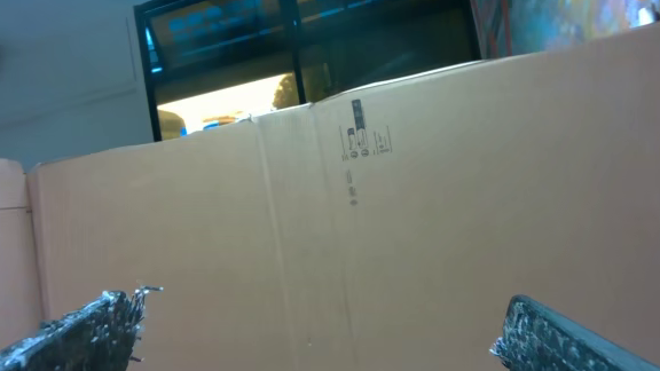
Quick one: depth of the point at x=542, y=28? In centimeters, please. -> Its depth is about 134.0 centimeters.
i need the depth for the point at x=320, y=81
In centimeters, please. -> It's 285.7 centimeters away.
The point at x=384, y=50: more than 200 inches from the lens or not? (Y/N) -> N
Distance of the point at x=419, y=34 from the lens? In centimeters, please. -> That's 263.6 centimeters.
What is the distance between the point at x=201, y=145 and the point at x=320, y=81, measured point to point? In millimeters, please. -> Estimated: 2071 millimeters.
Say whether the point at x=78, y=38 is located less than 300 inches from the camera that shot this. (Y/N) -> Y
